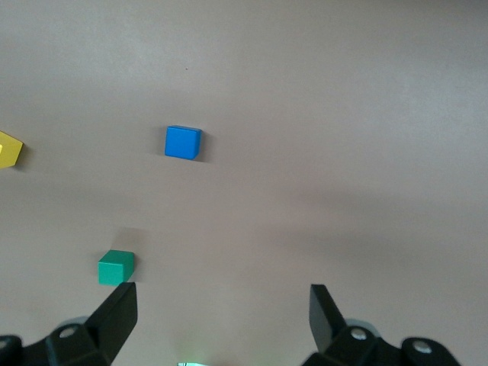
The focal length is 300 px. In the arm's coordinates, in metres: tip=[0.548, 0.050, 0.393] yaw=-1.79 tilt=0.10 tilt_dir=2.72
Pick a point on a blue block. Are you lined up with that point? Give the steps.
Blue block: at (181, 139)
Spot straight below the gripper: (242, 170)
Offset right in the picture ≈ -0.097 m
Offset up in the picture ≈ 0.063 m
Picture right, in the arm's axes = (cos(yaw), sin(yaw)) = (cos(-1.79), sin(-1.79)) = (-0.217, -0.976)
Picture up, in the arm's axes = (-sin(yaw), cos(yaw)) = (0.976, -0.217)
Move = offset right · picture right + offset up · picture up = -0.097 · (-0.217, -0.976) + 0.063 · (0.976, -0.217) = (0.083, 0.081) m
New position = tip + move = (0.548, 0.050) + (0.083, 0.081) = (0.631, 0.131) m
Length of the move = √(0.083² + 0.081²) = 0.116 m
Lined up (within 0.02 m)? 0.116 ≥ 0.02, so no
